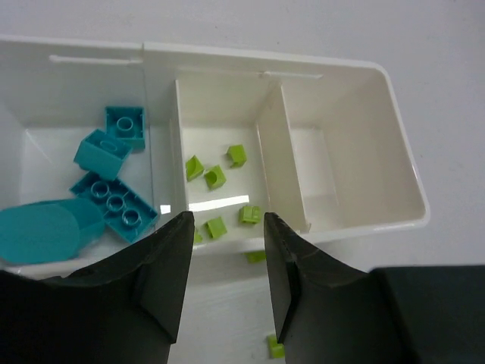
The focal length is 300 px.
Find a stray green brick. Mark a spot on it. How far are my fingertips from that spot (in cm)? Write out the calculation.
Where the fingertips would meet: at (232, 218), depth ≈ 14.9 cm
Stray green brick: at (216, 227), depth ≈ 25.2 cm
Ahead = object depth - fingertip depth = 25.2 - 14.9 = 10.3 cm
Right of the fingertips ≈ -1.8 cm
Down from the fingertips ≈ 1.9 cm
Total distance = sqrt(ahead^2 + right^2 + down^2) = sqrt(10.3^2 + (-1.8)^2 + 1.9^2) = 10.6 cm
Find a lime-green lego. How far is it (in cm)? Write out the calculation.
Position in the image: (214, 177)
Opposite edges: (210, 169), (219, 187)
Apparent size = sqrt((219 - 210)^2 + (187 - 169)^2) = 20 px
Actual size ≈ 1.7 cm
Depth = focal length * actual size / apparent size = 300 * 1.7 / 20 = 25.5 cm
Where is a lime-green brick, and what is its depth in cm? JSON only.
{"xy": [250, 214], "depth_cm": 26.3}
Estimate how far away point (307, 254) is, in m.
0.09
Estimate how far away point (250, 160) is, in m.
0.29
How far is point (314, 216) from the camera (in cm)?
29.5
